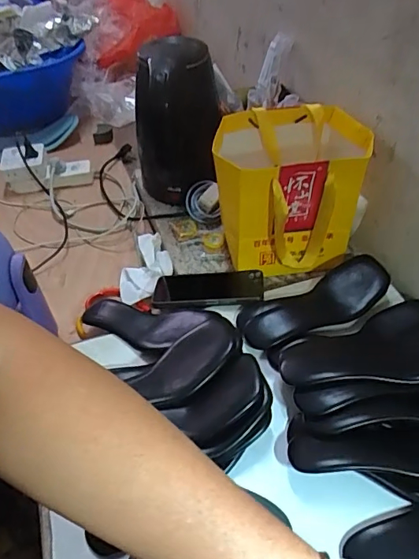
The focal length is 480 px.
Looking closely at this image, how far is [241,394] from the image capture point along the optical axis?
515 mm

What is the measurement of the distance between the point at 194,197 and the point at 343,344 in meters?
0.379

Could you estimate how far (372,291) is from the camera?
0.651 meters

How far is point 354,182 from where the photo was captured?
64.3cm

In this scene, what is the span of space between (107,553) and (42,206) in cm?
67.2

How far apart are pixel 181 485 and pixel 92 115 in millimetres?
1104

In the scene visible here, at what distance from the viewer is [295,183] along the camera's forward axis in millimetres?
639

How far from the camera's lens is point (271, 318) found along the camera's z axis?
2.113ft

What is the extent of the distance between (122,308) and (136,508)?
18.22 inches

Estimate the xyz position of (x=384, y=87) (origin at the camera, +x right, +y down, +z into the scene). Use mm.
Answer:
(230, -252, 632)

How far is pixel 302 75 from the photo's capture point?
0.828 metres

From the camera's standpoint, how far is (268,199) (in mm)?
641

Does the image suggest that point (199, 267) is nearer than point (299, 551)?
No

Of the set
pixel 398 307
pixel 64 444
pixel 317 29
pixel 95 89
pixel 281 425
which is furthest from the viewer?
pixel 95 89

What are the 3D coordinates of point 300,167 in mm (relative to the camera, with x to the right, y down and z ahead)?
(118, -145, 620)

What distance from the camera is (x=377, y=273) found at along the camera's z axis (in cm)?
66.8

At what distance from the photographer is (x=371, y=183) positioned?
2.333 feet

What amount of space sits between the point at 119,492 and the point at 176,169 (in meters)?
0.630

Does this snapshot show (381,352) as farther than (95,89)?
No

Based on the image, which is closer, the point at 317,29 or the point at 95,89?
the point at 317,29

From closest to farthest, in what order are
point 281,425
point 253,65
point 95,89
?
point 281,425, point 253,65, point 95,89

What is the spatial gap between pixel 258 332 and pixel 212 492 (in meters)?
0.397

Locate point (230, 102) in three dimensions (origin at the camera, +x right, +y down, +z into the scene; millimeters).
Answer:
(36, -303, 825)
